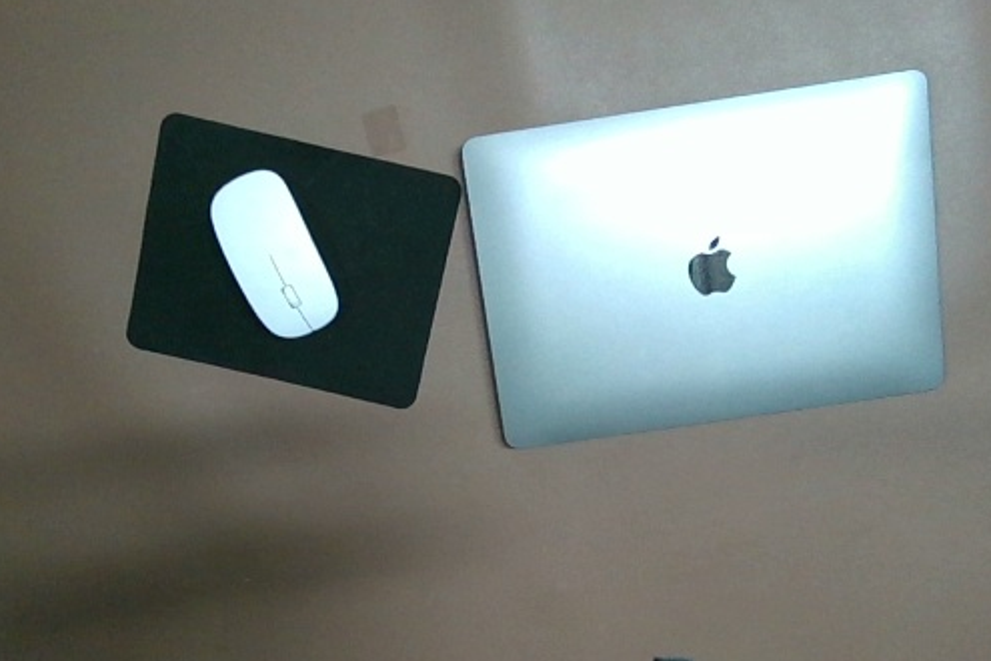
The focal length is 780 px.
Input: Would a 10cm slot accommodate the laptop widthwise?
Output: nope
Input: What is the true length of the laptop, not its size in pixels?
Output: 30.0cm
